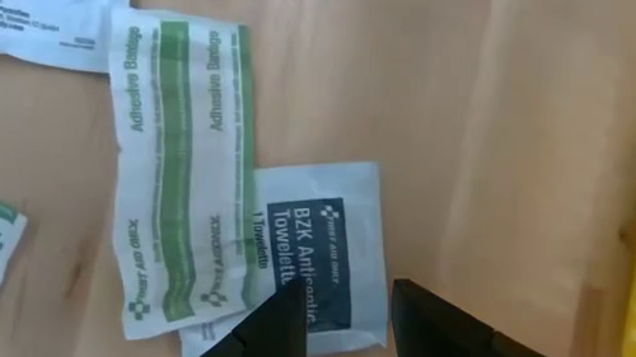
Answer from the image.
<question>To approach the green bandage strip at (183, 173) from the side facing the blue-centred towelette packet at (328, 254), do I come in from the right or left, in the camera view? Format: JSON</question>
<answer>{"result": "right"}</answer>
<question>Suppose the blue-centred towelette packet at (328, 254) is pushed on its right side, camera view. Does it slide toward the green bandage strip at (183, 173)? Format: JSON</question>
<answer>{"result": "yes"}</answer>
